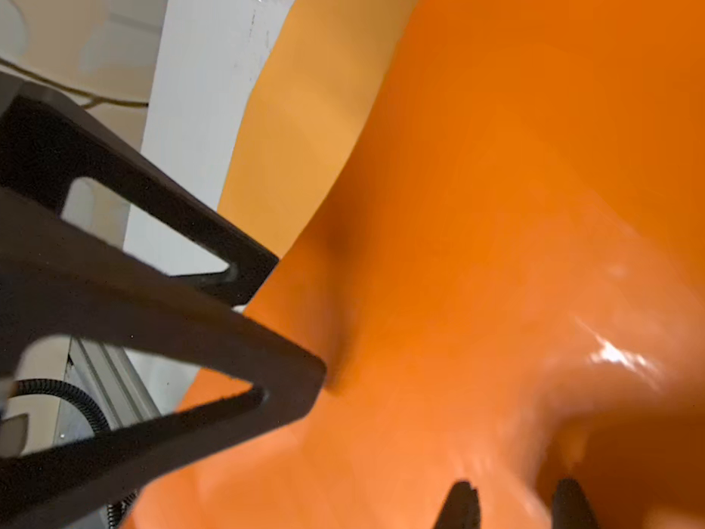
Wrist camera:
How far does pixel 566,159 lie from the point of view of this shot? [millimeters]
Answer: 89 mm
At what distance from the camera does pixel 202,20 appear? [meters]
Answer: 0.422 m
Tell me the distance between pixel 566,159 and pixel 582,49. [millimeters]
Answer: 20 mm
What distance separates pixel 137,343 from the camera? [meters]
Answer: 0.127 m
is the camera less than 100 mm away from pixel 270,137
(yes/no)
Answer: no
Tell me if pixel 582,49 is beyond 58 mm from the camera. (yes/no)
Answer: yes
